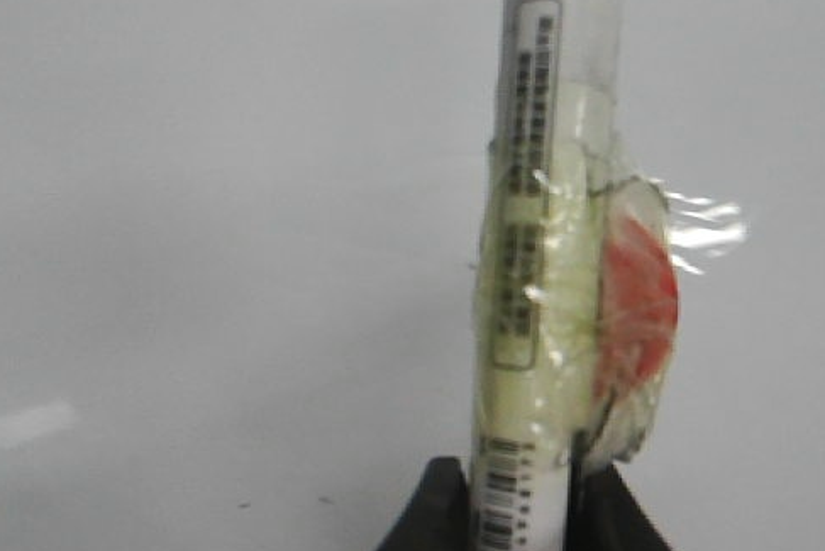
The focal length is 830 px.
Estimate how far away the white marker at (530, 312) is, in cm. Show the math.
Physical size ≈ 1.4 cm
Edge pixels: (478, 309), (596, 318)
Apparent size = √((596 − 478)² + (318 − 309)²) = 118 px
Depth = focal length × physical size / apparent size = 830 × 1.4 / 118 = 9.8 cm
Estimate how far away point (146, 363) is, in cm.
19.9
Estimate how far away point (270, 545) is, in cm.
20.3
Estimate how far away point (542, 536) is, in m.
0.097
